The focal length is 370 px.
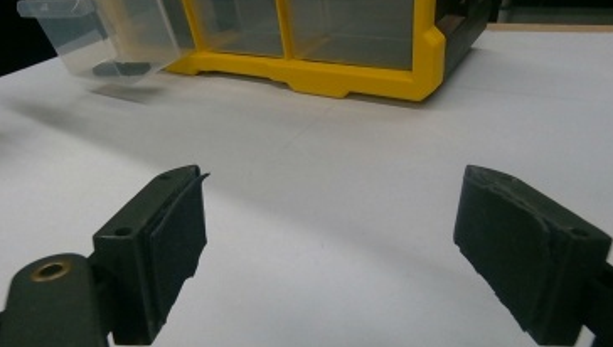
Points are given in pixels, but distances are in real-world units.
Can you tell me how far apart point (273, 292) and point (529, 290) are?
0.106 m

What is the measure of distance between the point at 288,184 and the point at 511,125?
0.152m

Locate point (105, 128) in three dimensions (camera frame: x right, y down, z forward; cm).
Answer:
(-17.8, -4.0, 32.1)

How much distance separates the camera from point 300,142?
0.850 feet

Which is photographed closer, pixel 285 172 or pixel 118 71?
pixel 285 172

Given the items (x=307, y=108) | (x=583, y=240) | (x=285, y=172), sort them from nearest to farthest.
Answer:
1. (x=583, y=240)
2. (x=285, y=172)
3. (x=307, y=108)

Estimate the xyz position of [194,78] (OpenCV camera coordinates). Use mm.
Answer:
(-122, -104, 398)

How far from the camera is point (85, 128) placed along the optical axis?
0.326 metres

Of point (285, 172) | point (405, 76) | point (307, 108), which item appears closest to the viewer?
point (285, 172)

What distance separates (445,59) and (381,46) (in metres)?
0.047

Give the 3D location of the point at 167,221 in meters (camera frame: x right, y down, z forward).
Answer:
(-0.029, 0.010, 0.076)

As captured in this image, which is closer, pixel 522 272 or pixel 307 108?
pixel 522 272

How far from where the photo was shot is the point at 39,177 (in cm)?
26.6

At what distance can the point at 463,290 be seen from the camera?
0.148m

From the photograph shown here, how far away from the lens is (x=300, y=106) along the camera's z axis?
306mm

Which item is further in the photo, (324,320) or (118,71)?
(118,71)

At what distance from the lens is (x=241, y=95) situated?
342 millimetres

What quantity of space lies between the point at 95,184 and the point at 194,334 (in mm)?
155

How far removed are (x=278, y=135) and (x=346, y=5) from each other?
0.109 metres

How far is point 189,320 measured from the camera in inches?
5.99

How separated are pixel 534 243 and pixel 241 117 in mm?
259

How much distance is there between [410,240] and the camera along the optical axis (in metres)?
0.173

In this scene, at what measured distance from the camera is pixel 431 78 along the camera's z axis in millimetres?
255
